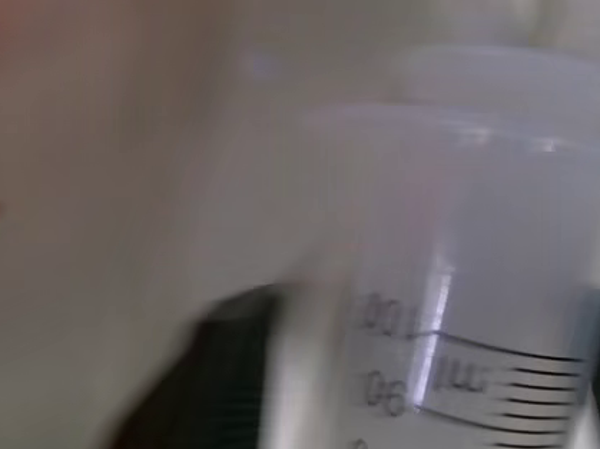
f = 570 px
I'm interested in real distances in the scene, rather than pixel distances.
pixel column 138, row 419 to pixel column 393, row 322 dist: 3.6 cm
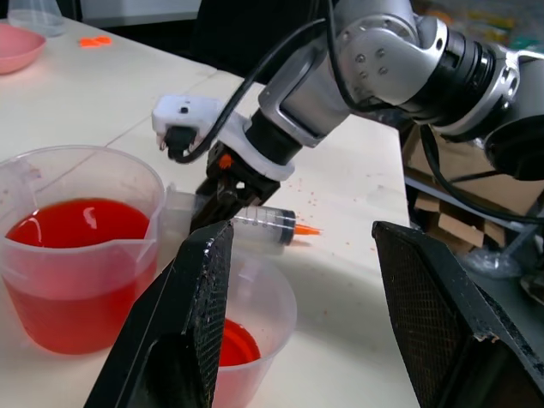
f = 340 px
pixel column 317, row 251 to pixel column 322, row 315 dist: 7.7 cm
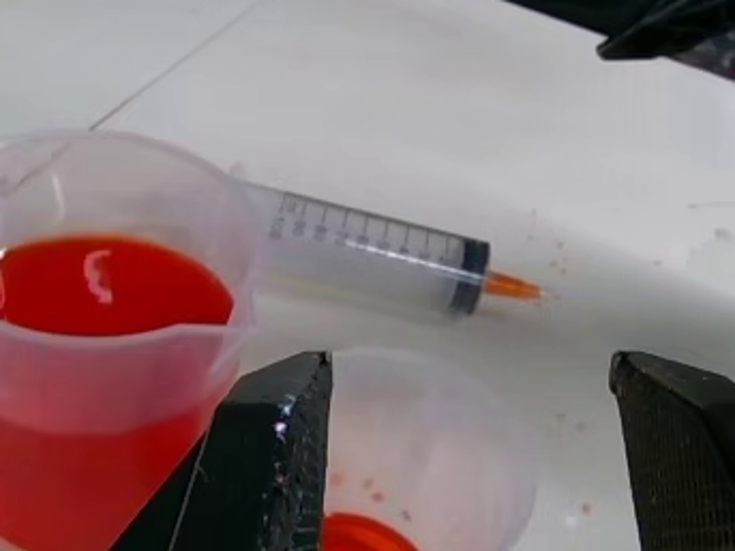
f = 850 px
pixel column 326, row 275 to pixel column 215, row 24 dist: 26.7 cm
